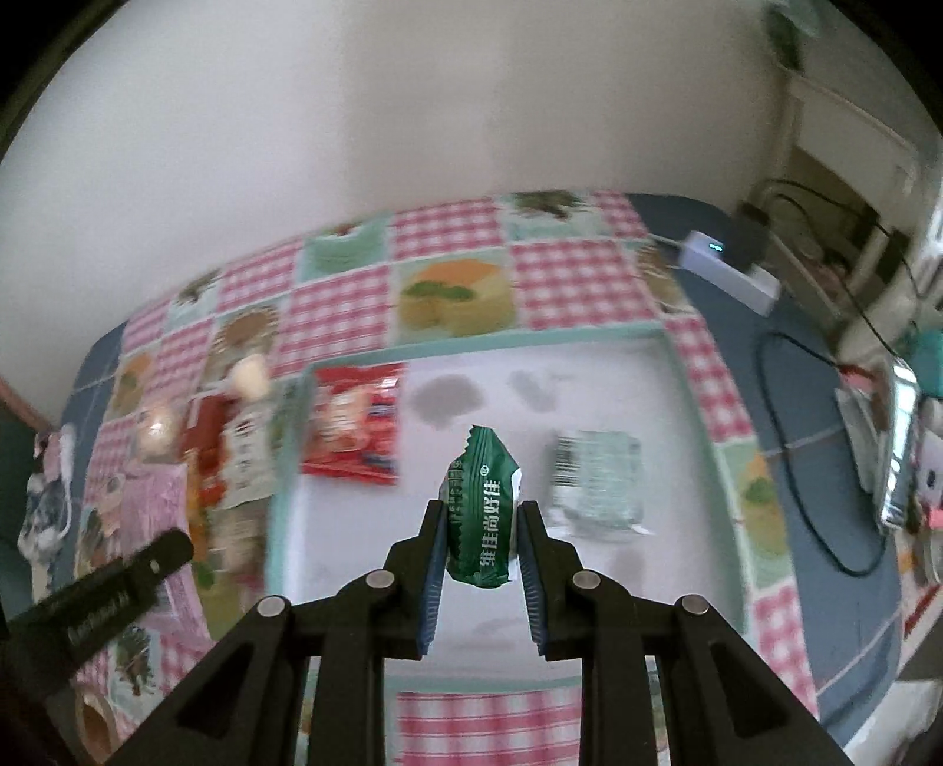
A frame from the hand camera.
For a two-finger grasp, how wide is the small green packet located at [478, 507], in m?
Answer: 0.021 m
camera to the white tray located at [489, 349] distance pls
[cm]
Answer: 27.2 cm
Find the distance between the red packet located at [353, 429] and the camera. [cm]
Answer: 23.4 cm
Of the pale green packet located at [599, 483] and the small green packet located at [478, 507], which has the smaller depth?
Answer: The small green packet
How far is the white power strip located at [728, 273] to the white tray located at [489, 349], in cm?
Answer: 27.3 cm
